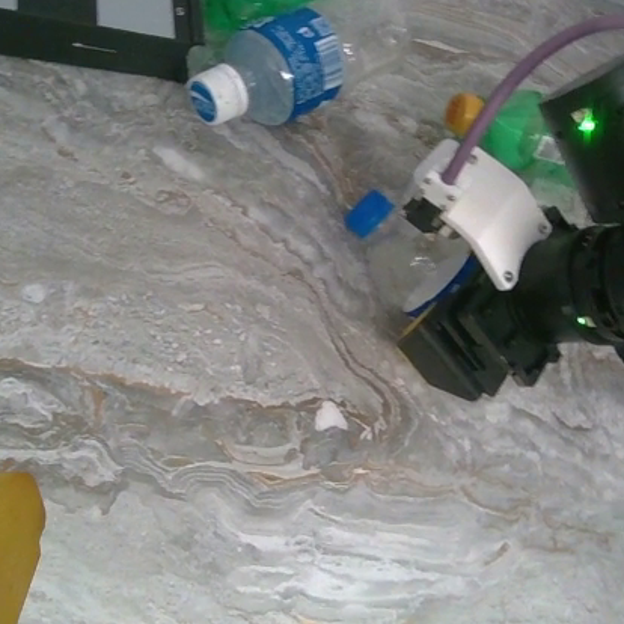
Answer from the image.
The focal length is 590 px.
1. From the camera's spot, on which side of the blue-labelled bottle at [291, 62] should I tell someone to look for the orange cap at [461, 103], left or right?
right
2. Someone meant to say 'the left one' of the blue-labelled bottle at [291, 62] and the orange cap at [461, 103], as the camera sees them, but said 'the right one' by mistake. Which did they intend, the orange cap at [461, 103] or the blue-labelled bottle at [291, 62]?
the blue-labelled bottle
